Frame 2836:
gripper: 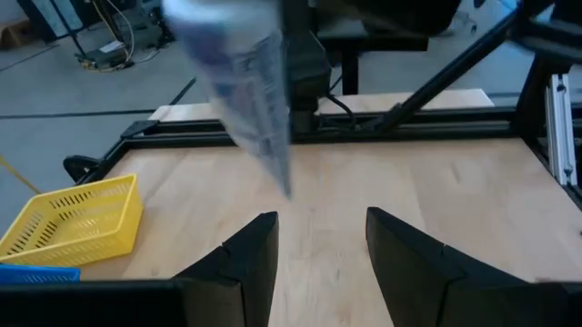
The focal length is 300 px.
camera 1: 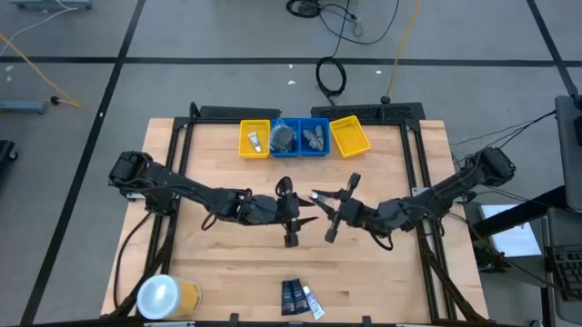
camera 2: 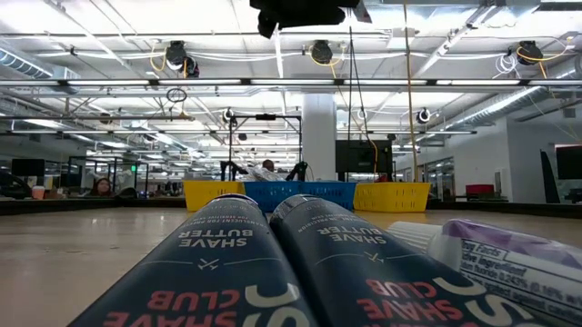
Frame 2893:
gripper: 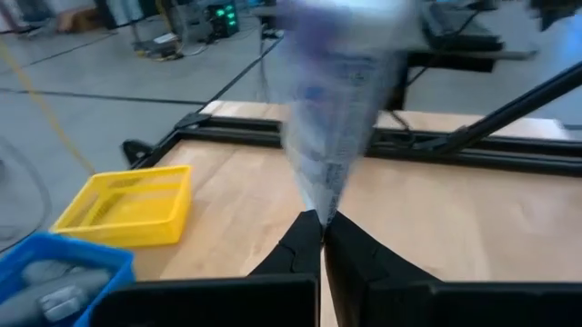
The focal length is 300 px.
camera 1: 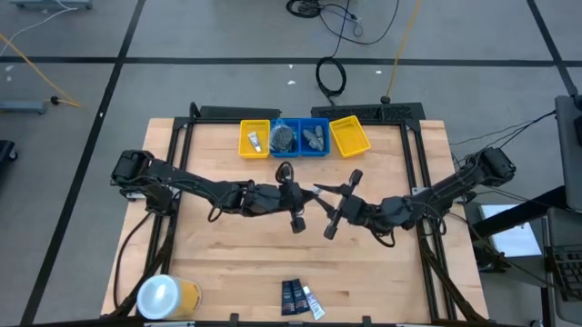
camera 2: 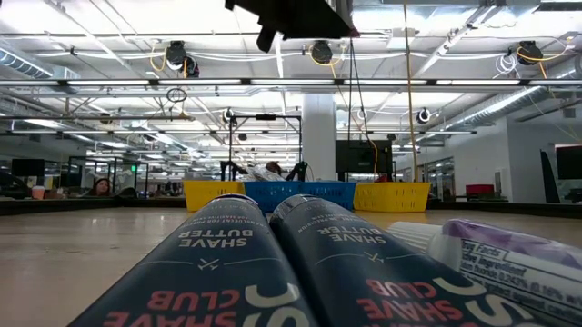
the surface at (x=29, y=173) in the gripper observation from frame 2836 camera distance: 2165 millimetres
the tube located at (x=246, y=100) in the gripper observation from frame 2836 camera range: 67 millimetres
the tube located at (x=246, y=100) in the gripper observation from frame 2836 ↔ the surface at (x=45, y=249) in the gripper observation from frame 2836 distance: 410 millimetres
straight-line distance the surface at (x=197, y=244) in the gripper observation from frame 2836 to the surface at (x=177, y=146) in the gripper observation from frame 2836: 257 millimetres
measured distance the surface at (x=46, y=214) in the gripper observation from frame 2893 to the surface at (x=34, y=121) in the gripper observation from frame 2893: 1631 millimetres
